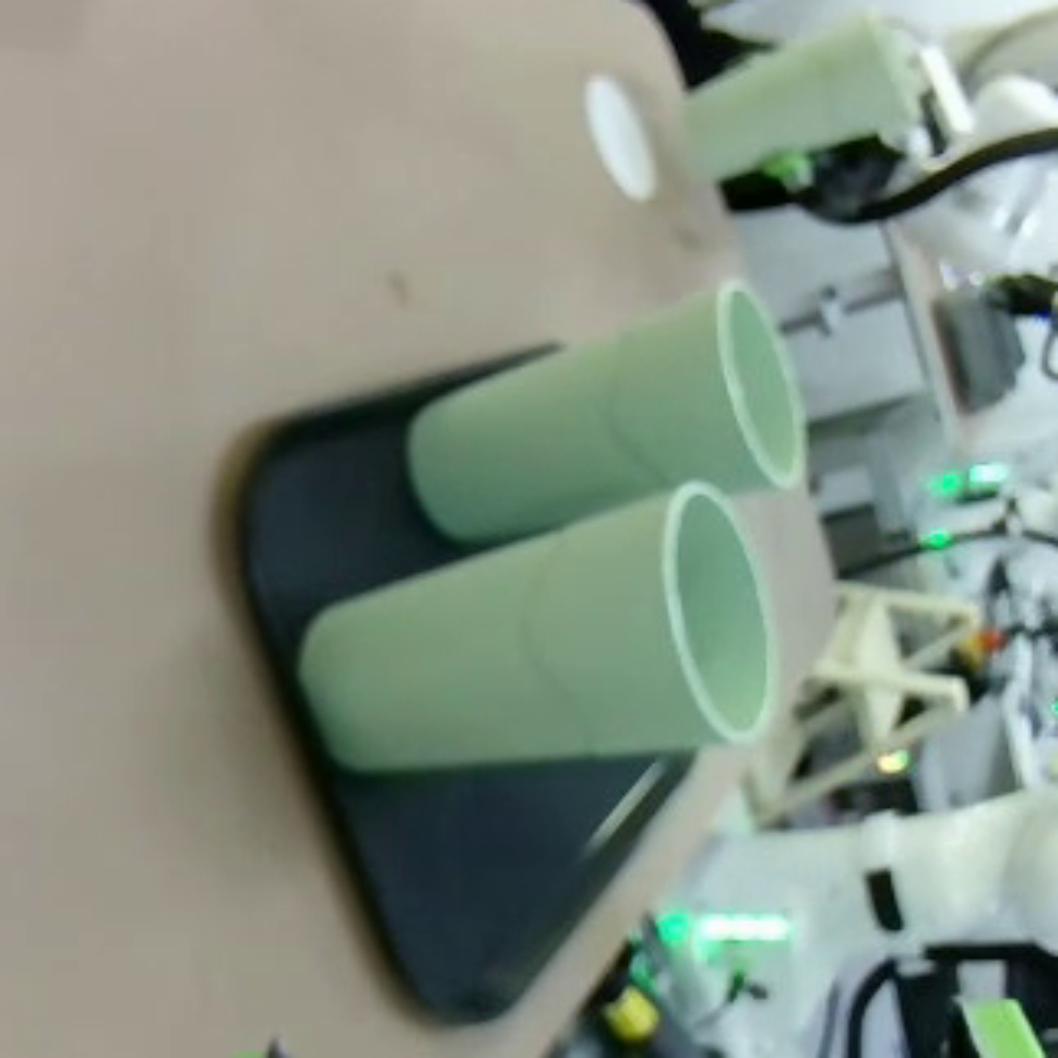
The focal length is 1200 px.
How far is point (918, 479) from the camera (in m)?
2.681
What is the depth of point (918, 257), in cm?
208.0
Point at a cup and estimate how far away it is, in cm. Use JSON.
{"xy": [607, 637], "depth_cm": 36.7}
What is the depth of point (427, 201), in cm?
59.2
